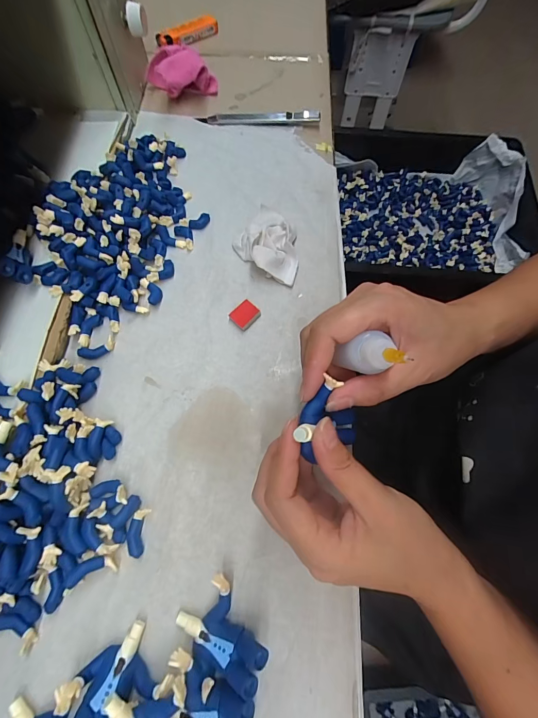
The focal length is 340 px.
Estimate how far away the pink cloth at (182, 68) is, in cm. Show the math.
Opposite edges: (146, 79), (216, 79)
Real size ≈ 7.8 cm
Size in the image = 216 - 146 = 70 px
Distance from the camera = focal length * real size / size in the image = 340 * 7.8 / 70 = 37.9 cm
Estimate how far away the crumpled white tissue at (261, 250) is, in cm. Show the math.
Opposite edges: (233, 242), (294, 281)
Real size ≈ 6.6 cm
Size in the image = sqrt((294 - 233)^2 + (281 - 242)^2) = 72 px
Distance from the camera = focal length * real size / size in the image = 340 * 6.6 / 72 = 31.2 cm
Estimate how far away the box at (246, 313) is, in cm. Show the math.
Opposite edges: (234, 325), (254, 305)
Real size ≈ 2.4 cm
Size in the image = sqrt((254 - 234)^2 + (325 - 305)^2) = 28 px
Distance from the camera = focal length * real size / size in the image = 340 * 2.4 / 28 = 29.1 cm
